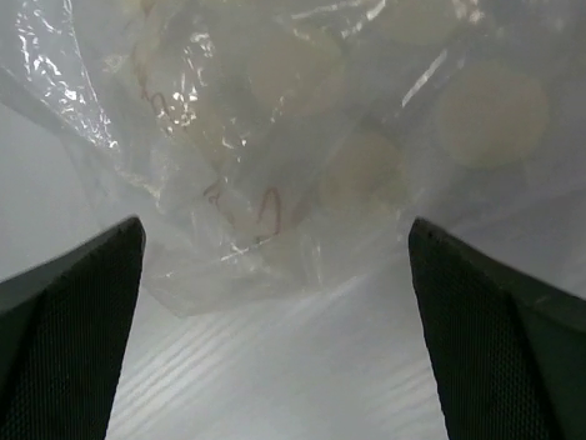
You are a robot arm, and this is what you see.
How far away does the bag at (283, 84) sit from the point where this was shot? Tell me briefly. If it isn't there, say "N/A". Answer: The camera is 16.5 cm from the bag at (283, 84).
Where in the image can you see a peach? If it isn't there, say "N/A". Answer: N/A
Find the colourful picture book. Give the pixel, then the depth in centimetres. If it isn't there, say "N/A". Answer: N/A
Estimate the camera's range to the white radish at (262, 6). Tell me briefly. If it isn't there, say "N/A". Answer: N/A
